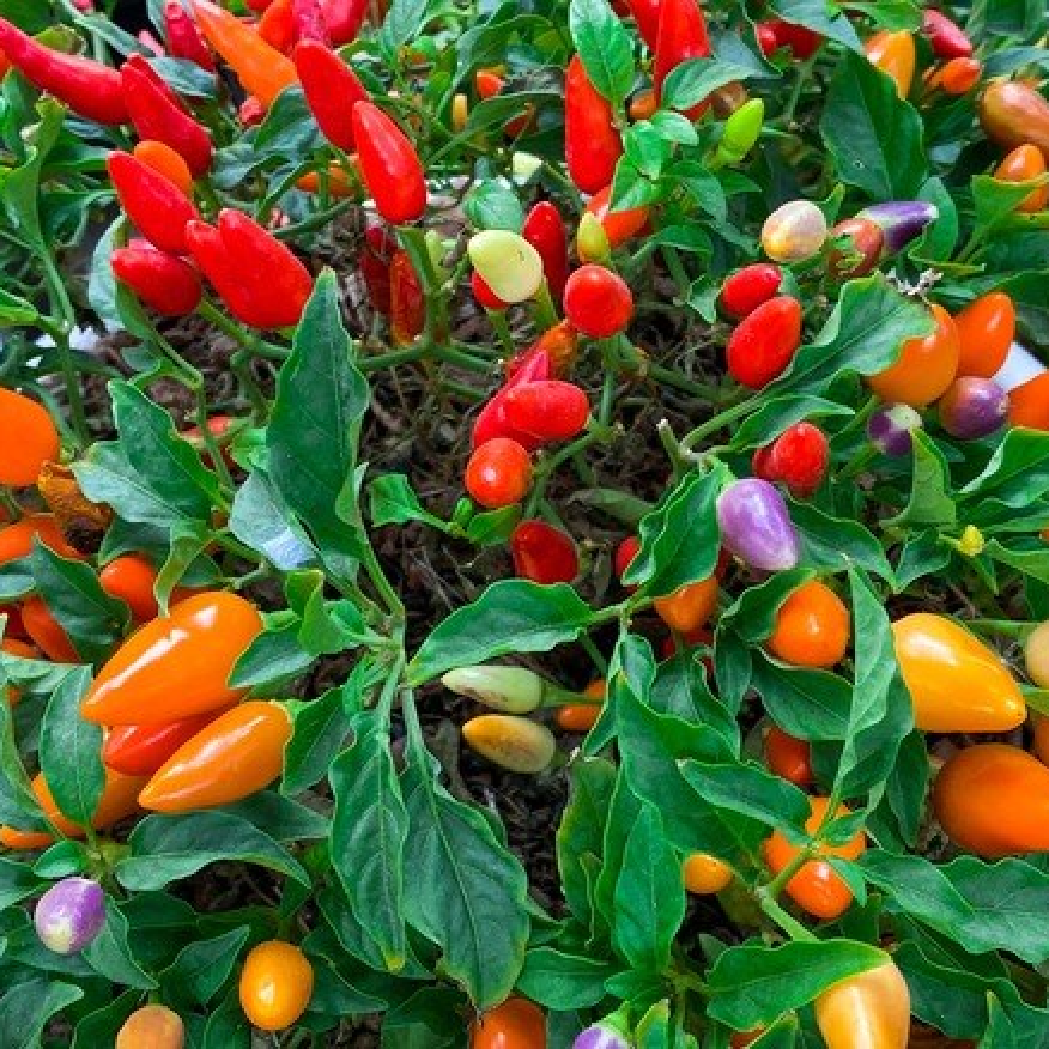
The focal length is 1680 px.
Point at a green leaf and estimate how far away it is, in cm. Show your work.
Pixel: (322, 432)
Endpoints: (322, 274), (334, 575)
Size in pixels = sqrt((334 - 322)**2 + (575 - 274)**2) = 301 px
Real size ~ 4.9 cm
Distance = focal length * real size / size in pixels = 1680 * 4.9 / 301 = 27.3 cm
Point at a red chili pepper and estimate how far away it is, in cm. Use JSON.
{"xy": [61, 73], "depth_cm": 34.3}
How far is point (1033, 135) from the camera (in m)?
0.372
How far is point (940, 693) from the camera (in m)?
0.277
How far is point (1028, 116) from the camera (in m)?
0.370
